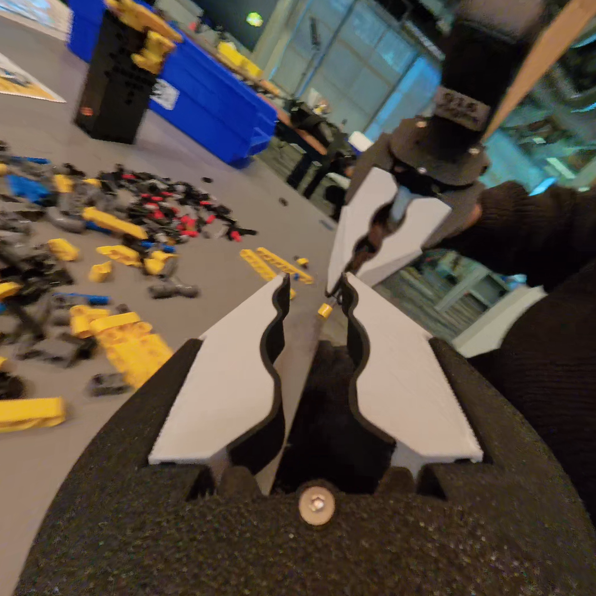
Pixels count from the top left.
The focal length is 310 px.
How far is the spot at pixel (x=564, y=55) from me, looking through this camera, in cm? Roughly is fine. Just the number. 285
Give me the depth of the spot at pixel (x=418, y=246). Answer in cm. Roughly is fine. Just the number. 21
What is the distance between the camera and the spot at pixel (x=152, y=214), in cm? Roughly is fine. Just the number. 28
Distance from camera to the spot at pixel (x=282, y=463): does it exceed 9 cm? yes
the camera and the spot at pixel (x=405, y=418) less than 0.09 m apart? yes
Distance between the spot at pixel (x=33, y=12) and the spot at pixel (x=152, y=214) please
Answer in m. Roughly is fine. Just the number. 0.51
